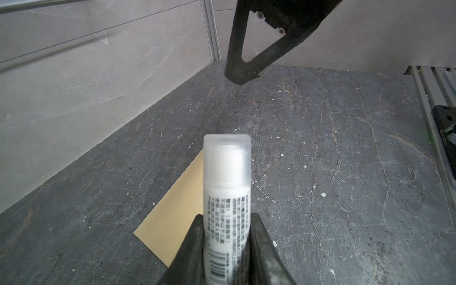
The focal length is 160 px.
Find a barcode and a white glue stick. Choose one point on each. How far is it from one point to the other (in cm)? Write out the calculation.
Barcode: at (219, 257), depth ≈ 6.4 cm
White glue stick: at (227, 175), depth ≈ 7.3 cm
Offset in the image plane ≈ 2.9 cm
Depth offset = 7.3 - 6.4 = 0.9 cm
Straight-line distance = √(offset in the image plane² + depth offset²) = √(2.9² + 0.9²) = 3.0 cm
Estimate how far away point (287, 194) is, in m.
0.274
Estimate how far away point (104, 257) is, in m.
0.249
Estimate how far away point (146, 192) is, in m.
0.320
